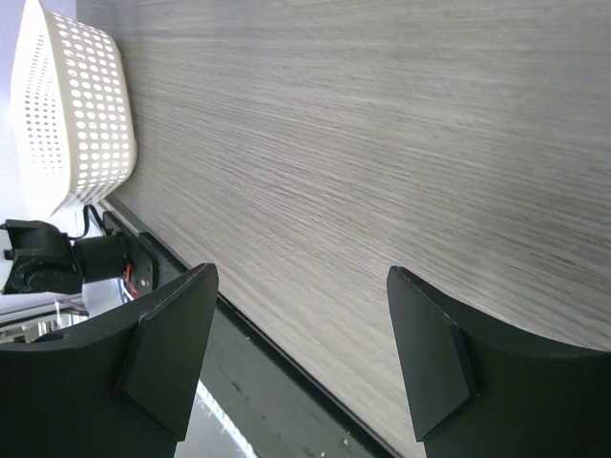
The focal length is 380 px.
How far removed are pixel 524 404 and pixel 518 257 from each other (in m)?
0.125

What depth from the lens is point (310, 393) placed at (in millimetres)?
286

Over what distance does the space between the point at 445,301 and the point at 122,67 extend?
0.503 meters

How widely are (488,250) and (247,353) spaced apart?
24.2 centimetres

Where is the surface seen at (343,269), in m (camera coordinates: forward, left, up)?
(0.245, -0.024, -0.027)

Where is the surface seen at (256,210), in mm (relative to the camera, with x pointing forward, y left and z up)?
(307, 41, 15)

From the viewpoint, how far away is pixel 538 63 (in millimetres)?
151

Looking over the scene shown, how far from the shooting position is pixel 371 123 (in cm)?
21.4

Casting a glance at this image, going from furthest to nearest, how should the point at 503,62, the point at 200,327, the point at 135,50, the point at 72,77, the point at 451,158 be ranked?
the point at 135,50, the point at 72,77, the point at 451,158, the point at 503,62, the point at 200,327

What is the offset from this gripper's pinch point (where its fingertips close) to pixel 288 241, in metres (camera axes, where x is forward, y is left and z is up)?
(0.133, 0.011, 0.008)

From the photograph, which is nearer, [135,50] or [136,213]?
[135,50]

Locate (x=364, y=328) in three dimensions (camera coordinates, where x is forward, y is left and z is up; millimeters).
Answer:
(238, -37, -64)

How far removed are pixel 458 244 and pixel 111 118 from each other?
416 millimetres

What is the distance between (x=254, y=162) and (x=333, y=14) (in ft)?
0.403

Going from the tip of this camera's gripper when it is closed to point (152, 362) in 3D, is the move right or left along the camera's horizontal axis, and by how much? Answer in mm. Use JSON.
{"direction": "left", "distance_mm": 34}

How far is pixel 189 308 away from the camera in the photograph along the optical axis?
0.379ft

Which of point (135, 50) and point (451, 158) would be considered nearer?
point (451, 158)

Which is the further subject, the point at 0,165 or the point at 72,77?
the point at 0,165

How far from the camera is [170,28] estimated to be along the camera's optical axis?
375 millimetres

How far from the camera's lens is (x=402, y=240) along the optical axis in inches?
8.24

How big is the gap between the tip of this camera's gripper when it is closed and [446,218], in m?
0.086

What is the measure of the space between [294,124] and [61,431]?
22.9 cm

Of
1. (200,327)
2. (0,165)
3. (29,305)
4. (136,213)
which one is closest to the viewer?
(200,327)

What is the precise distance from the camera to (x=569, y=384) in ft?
0.162

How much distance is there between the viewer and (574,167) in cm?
14.7

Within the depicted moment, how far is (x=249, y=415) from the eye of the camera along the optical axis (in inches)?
13.96

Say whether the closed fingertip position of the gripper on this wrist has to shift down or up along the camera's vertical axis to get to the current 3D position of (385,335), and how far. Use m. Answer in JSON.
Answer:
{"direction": "down", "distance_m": 0.047}
